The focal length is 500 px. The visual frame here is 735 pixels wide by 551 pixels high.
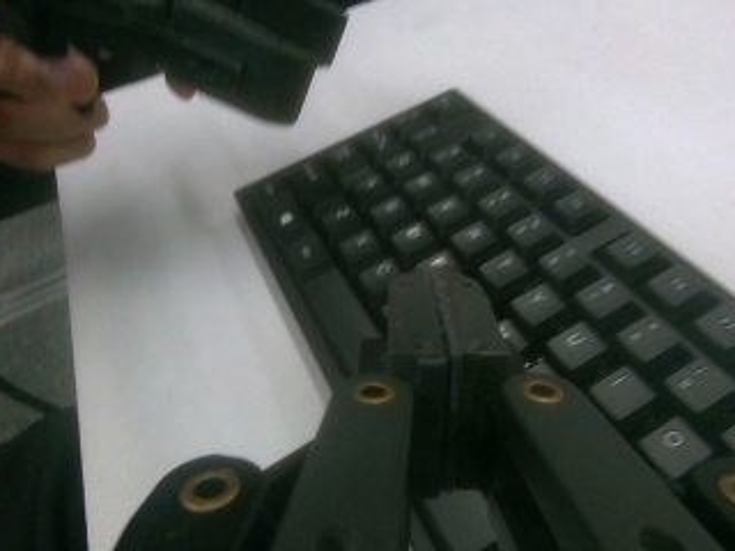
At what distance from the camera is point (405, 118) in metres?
0.249

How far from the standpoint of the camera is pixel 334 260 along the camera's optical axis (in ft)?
0.662

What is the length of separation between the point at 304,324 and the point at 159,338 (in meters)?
0.069

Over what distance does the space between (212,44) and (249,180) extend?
13.3 centimetres

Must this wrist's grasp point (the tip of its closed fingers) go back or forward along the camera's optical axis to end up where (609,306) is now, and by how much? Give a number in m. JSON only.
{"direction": "forward", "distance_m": 0.047}

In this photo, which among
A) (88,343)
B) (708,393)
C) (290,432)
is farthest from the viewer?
(88,343)

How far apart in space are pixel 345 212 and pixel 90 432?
13.0 centimetres

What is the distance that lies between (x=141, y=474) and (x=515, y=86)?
0.267 metres

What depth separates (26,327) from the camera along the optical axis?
1092 millimetres

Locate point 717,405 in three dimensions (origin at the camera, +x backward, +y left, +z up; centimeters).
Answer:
(-13.4, -9.7, -3.6)

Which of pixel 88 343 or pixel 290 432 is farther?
pixel 88 343

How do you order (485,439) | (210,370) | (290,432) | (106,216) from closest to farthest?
(485,439) < (290,432) < (210,370) < (106,216)

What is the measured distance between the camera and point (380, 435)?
0.061 m

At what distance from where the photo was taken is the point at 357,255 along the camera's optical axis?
0.196m

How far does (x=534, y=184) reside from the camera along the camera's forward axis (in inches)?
7.88

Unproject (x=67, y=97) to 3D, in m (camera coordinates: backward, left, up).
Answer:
(-0.189, 0.111, 0.066)

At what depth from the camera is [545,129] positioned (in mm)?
257

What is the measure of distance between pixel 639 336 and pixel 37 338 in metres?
1.202

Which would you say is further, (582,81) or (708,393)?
(582,81)

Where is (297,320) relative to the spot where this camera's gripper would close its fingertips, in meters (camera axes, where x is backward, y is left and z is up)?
(-0.078, 0.039, -0.010)

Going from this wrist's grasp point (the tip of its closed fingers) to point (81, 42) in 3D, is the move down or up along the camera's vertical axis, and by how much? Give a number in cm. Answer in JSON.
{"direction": "up", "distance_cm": 7.3}

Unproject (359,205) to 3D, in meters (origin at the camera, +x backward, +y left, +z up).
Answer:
(-0.216, 0.003, 0.030)

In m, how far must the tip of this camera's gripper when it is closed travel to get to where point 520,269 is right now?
0.076

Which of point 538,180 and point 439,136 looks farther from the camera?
point 439,136

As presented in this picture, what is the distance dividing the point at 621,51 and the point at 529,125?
91mm

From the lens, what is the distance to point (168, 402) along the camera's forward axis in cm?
19.2

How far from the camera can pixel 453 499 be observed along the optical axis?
0.440 ft
